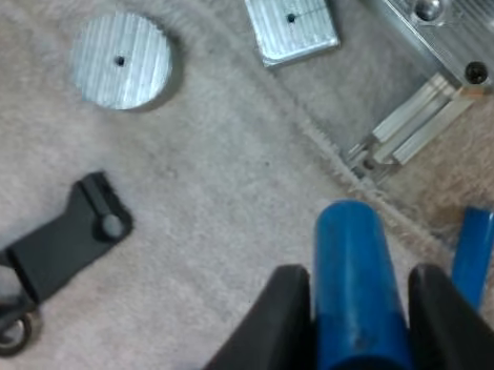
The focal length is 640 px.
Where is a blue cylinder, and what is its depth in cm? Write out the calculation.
Position in the image: (479, 225)
Edges: (456, 254), (490, 261)
Size in the image = sqrt((490 - 456)^2 + (261 - 254)^2) = 35 px
Physical size: about 1.7 cm
Depth = focal length * physical size / size in the image = 640 * 1.7 / 35 = 31.1 cm
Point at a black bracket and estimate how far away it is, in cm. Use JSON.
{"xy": [94, 223], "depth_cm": 33.8}
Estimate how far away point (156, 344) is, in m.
0.347
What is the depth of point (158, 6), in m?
0.352
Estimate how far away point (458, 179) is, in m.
0.350
